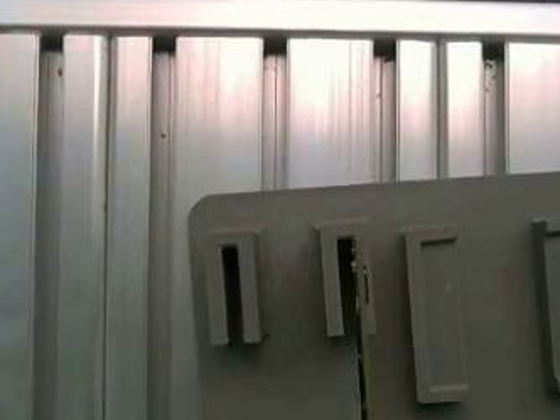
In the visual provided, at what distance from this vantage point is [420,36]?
0.245 metres

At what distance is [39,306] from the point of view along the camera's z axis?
0.792 feet

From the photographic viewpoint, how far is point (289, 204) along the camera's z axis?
23.2 centimetres

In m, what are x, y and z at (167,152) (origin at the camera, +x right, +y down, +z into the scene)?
(-0.040, -0.020, 0.246)

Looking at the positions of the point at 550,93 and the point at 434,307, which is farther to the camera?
the point at 550,93

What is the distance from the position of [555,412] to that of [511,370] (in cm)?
2.2

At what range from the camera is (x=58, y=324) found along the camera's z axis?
0.241 metres

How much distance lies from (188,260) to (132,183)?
0.034 m

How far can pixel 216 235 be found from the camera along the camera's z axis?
21.3cm

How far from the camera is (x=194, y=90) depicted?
0.246 meters

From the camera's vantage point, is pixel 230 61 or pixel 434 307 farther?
pixel 230 61

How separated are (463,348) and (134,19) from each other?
164 mm

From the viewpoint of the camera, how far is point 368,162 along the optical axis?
24.1 cm

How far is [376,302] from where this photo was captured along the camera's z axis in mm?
227

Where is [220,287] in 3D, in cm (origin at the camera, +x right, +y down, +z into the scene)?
(-1.9, 2.5, 21.3)

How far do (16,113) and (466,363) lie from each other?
182 mm

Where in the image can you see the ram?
(368, 376)

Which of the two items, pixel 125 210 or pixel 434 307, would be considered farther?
pixel 125 210
